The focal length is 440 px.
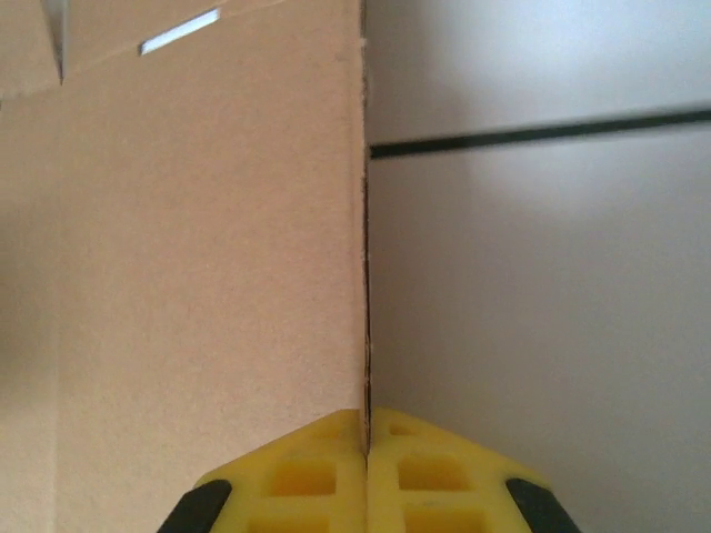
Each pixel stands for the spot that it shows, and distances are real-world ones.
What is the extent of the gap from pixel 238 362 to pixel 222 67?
8.9 centimetres

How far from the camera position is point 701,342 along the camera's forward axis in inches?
3.09

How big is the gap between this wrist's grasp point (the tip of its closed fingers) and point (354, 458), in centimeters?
2.4

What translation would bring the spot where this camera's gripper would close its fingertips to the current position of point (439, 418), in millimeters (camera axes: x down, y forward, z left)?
(-1, 8, -17)

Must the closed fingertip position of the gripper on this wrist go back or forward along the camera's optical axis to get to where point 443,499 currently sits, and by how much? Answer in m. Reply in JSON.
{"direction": "back", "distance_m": 0.035}

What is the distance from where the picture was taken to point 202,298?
13.4 cm

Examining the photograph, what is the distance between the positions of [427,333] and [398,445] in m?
0.035

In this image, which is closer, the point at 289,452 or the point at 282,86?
the point at 289,452

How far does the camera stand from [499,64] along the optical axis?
0.098 metres

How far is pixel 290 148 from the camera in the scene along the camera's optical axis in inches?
4.82

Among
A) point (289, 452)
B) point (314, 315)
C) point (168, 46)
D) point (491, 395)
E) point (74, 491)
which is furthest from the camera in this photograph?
point (74, 491)

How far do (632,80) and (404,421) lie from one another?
8.0 cm

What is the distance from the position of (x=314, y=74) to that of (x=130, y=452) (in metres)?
0.138

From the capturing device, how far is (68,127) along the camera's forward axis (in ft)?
0.563

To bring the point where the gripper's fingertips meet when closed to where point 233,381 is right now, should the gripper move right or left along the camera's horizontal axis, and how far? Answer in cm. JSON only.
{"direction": "left", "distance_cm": 3.7}

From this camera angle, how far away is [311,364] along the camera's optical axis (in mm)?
116

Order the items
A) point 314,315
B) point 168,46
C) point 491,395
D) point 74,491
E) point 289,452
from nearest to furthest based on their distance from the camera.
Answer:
point 289,452 → point 491,395 → point 314,315 → point 168,46 → point 74,491

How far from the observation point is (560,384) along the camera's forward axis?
0.293 feet

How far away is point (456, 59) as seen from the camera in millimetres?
103

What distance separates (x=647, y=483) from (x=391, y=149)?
0.290ft

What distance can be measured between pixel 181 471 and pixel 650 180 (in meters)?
0.147

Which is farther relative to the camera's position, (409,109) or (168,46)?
(168,46)

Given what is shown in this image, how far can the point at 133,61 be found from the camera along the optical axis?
0.152 metres

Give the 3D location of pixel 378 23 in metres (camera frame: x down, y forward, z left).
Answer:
(-0.064, 0.113, -0.006)

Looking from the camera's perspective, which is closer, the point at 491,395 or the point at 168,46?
the point at 491,395

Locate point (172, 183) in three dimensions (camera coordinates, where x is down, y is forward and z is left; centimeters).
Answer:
(-2.9, 14.3, 6.0)

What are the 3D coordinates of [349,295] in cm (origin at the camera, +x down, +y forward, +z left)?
(0.6, 11.3, 0.1)
